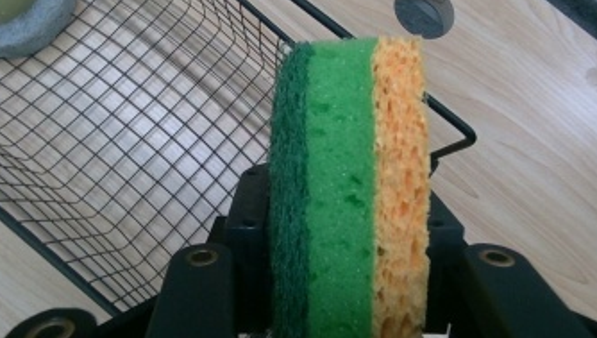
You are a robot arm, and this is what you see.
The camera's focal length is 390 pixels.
Query: Which would the camera see as farther away: pixel [122, 244] or the upright green-and-orange layered sponge at [349, 215]? Tell me briefly.
Result: Pixel [122, 244] sits farther back.
Query: What's the spatial distance between pixel [261, 240] and pixel [420, 274]? Tell me briefly.
Result: Estimated: 3.1 centimeters.
Query: Need depth of pixel [50, 226] from the camera. Tell me briefly.
Result: That's 22.6 centimeters.
Query: Could you check which is nearer to the camera, pixel [261, 240] or pixel [213, 136]? Tell me briefly.
Result: Going with pixel [261, 240].
Query: Judging from the image, how far is the upright green-and-orange layered sponge at [349, 215] from pixel [122, 244]? Tell me briefly.
Result: Approximately 20.4 centimeters.
